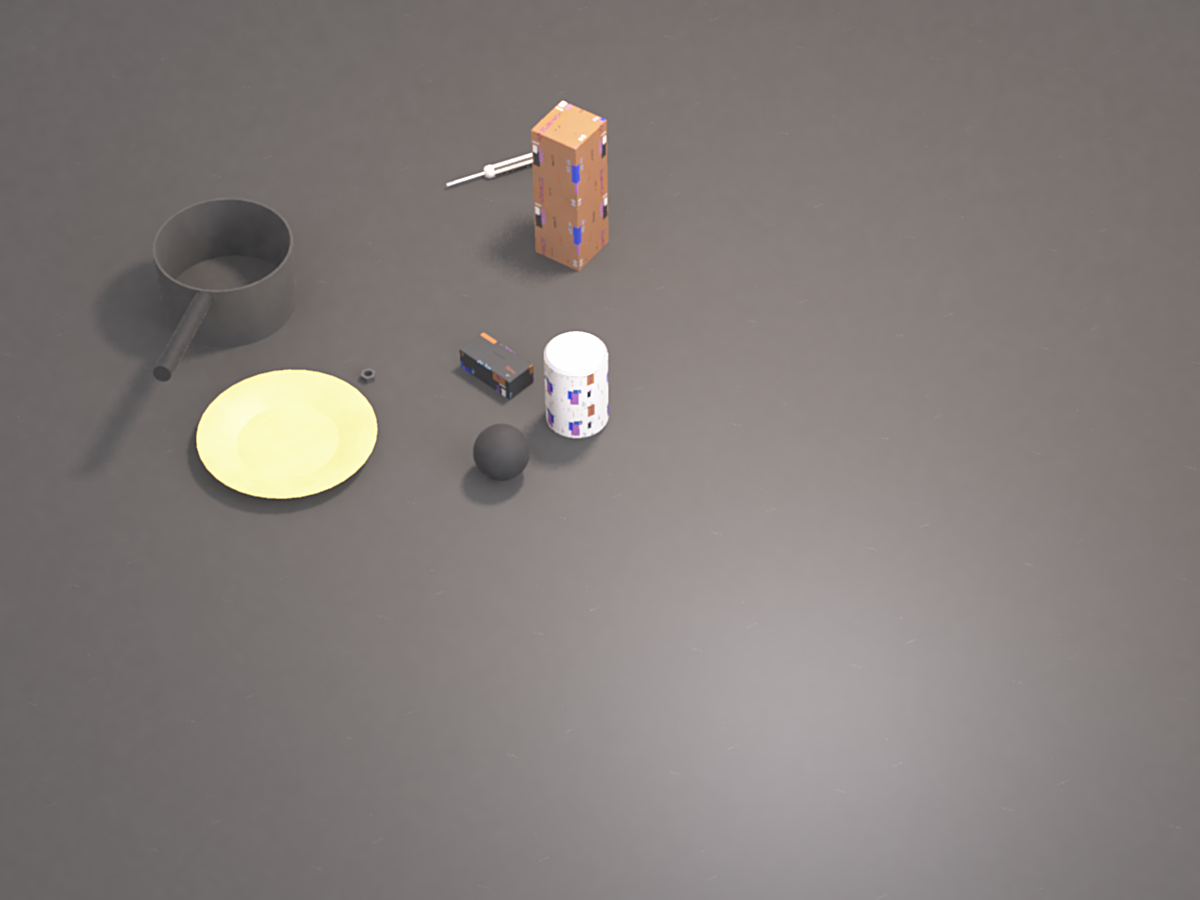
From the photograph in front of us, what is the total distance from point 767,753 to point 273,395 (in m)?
0.79

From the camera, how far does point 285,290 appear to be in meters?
4.15

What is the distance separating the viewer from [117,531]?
3945 millimetres

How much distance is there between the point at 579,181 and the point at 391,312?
0.932 ft

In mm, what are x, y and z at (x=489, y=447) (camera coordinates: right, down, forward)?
(-128, -3, 3948)

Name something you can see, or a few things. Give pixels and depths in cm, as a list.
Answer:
- ball (501, 452): 394.5 cm
- screwdriver (501, 167): 436.0 cm

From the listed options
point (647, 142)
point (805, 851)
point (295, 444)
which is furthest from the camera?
point (647, 142)

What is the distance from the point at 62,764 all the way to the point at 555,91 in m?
1.24

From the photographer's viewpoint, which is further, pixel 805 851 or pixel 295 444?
pixel 295 444

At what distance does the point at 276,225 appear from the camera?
4.20 metres

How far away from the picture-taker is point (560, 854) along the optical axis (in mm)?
3608

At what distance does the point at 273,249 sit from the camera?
13.895 ft

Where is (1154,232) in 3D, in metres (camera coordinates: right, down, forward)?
(0.694, -0.272, 4.277)

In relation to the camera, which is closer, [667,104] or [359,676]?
[359,676]

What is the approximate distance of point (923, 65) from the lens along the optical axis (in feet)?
14.81

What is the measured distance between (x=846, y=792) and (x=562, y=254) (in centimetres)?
89.7

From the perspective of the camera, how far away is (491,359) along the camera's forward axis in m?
4.09

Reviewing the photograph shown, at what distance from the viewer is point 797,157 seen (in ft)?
14.40
